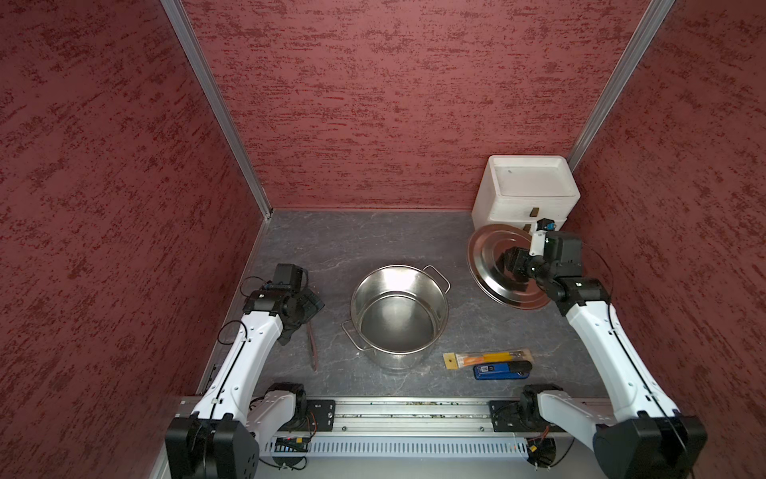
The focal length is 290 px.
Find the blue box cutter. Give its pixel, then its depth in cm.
(509, 369), 78.7 cm
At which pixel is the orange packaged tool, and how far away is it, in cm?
(453, 361), 83.5 cm
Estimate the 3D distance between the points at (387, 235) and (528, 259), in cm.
58.0
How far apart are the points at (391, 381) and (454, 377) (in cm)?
17.8
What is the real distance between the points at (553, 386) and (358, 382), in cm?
49.4
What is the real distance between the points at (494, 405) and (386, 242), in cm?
63.1
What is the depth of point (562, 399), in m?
0.60
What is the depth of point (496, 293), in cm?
75.0
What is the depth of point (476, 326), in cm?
91.5
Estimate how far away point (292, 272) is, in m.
0.64
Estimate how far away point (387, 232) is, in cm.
115.5
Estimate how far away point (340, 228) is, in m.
1.18
